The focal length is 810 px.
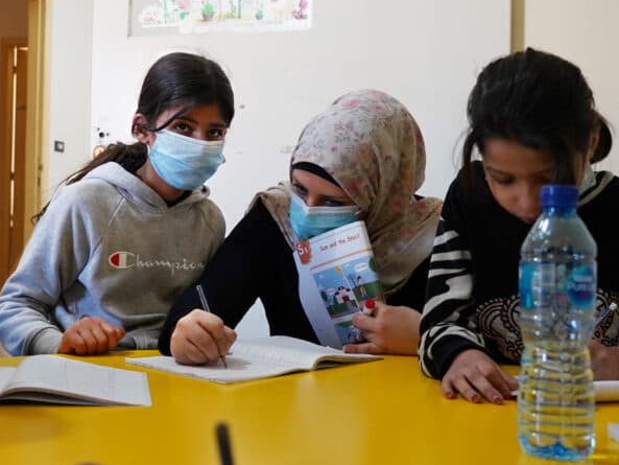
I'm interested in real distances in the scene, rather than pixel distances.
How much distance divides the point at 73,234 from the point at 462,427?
1090mm

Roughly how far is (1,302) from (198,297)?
382mm

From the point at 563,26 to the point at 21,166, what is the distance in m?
4.55

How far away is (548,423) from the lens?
30.2 inches

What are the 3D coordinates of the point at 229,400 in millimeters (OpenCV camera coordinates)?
(-99, 208, 999)

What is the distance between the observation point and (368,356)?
1360mm

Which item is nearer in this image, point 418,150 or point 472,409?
point 472,409

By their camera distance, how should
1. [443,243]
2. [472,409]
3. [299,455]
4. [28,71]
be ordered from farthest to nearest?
1. [28,71]
2. [443,243]
3. [472,409]
4. [299,455]

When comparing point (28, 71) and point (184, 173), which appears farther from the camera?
point (28, 71)

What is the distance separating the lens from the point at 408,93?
7.19 ft

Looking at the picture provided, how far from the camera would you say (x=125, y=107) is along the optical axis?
2.43 metres

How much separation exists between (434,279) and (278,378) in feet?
1.06

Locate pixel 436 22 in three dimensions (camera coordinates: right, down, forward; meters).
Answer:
(0.34, -0.56, 2.16)

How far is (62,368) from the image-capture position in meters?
1.14

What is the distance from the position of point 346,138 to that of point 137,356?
61 centimetres

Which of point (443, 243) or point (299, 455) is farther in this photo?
point (443, 243)

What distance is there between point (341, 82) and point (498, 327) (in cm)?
113

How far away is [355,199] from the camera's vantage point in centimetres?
166

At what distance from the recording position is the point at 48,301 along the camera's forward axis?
5.52 ft

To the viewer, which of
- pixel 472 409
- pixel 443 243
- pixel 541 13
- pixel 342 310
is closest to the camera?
pixel 472 409

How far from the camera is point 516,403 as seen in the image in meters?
0.99

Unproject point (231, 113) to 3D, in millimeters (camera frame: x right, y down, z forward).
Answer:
(-176, -269, 1833)

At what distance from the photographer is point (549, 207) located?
0.80 metres
